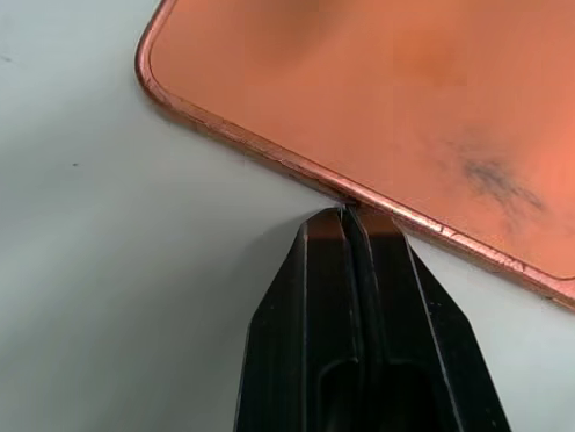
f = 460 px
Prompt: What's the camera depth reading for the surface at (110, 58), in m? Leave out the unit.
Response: 0.103

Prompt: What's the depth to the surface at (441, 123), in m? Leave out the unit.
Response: 0.102

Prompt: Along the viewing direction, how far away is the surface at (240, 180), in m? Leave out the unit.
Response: 0.098

